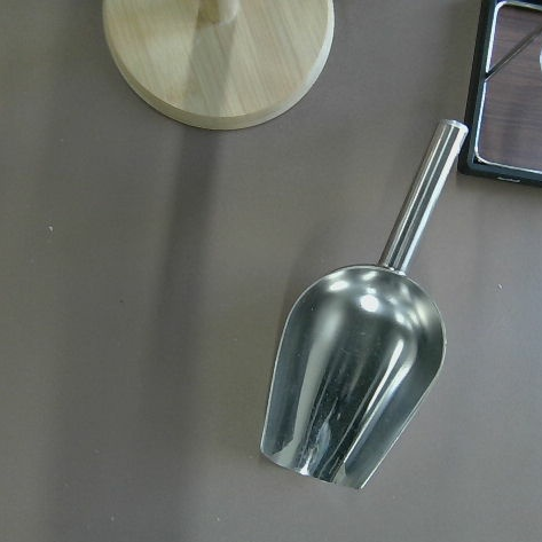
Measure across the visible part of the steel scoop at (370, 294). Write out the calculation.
Real size: about 7.6 cm
Opposite edges: (331, 273), (443, 333)
Size in pixels = sqrt((443 - 331)^2 + (333 - 273)^2) = 127 px
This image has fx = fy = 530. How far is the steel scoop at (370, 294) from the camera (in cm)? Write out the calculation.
Depth = focal length * real size / size in pixels = 530 * 7.6 / 127 = 31.7 cm
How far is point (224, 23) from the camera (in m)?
0.345
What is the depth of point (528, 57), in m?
0.367
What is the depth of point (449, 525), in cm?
35.6
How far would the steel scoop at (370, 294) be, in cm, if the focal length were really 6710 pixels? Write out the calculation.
Depth = focal length * real size / size in pixels = 6710 * 7.6 / 127 = 401.5 cm
